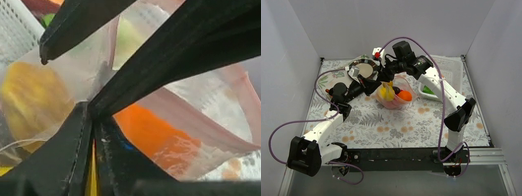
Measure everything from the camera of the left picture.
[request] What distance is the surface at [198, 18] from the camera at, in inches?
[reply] Approximately 4.0 in.
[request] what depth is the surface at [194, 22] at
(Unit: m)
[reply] 0.101 m, roughly.
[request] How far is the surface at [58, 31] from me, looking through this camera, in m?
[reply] Its depth is about 0.115 m.
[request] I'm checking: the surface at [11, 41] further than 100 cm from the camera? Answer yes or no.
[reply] no
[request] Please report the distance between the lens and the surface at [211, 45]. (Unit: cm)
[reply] Depth: 13.4 cm.
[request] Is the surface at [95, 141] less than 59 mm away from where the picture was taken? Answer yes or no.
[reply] no
